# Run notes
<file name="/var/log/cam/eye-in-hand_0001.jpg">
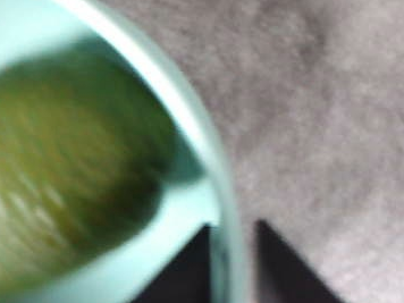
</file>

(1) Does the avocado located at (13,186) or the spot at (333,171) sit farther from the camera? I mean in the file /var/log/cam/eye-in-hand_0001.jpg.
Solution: The spot at (333,171) is further.
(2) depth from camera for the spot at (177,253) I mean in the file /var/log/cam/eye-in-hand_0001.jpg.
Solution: Around 10.7 centimeters.
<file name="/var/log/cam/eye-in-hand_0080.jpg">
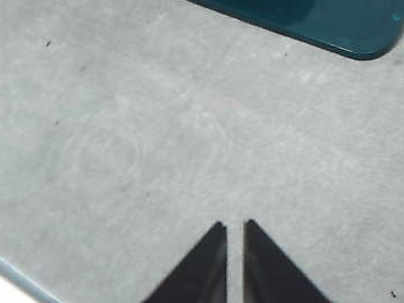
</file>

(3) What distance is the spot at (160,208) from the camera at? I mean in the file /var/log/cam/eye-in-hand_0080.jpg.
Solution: It's 34.9 centimeters away.
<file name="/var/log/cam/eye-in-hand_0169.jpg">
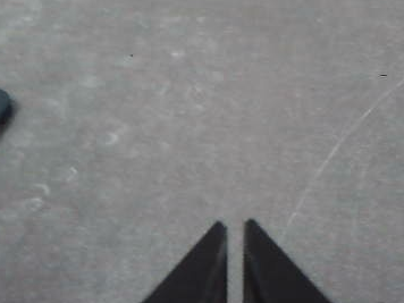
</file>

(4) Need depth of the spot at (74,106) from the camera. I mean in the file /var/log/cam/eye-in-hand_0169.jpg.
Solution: Maybe 38.3 centimeters.
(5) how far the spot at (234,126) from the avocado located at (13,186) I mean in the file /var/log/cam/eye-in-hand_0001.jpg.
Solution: Just about 6.1 centimeters.
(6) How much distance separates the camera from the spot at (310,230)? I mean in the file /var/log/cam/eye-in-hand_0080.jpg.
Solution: I'd estimate 32.2 centimeters.
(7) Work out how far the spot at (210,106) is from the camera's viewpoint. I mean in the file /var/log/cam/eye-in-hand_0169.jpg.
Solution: The depth is 39.4 centimeters.
